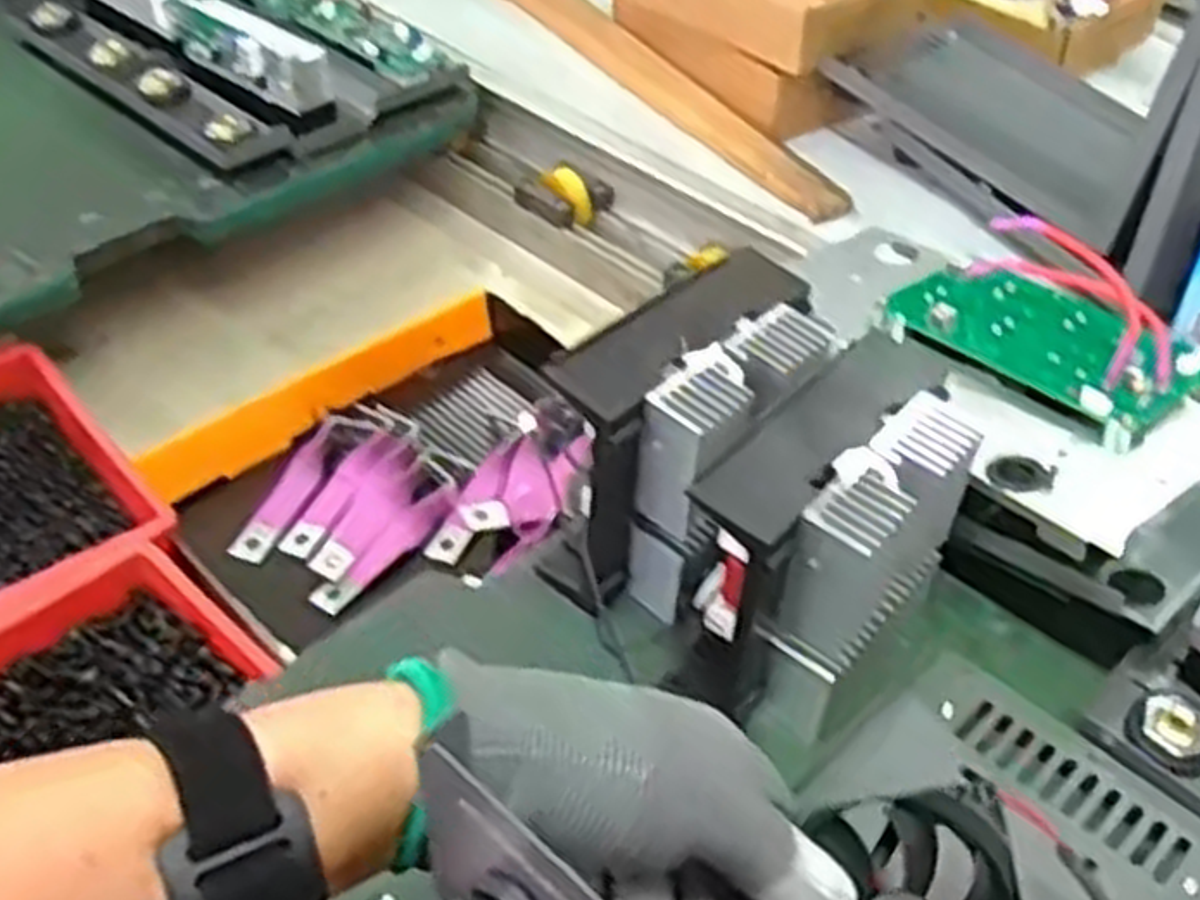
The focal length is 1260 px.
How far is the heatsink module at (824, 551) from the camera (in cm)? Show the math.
Endpoints: (922, 348), (781, 764)
True span ≈ 18.5 cm
Span in pixels = √((922 − 781)² + (764 − 348)²) = 439 px
Distance from the camera = focal length × true span ÷ span in pixels = 1260 × 18.5 ÷ 439 = 53.1 cm
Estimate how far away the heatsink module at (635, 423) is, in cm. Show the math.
Endpoints: (782, 268), (537, 573)
True span ≈ 17.6 cm
Span in pixels = √((782 − 537)² + (573 − 268)²) = 391 px
Distance from the camera = focal length × true span ÷ span in pixels = 1260 × 17.6 ÷ 391 = 56.7 cm
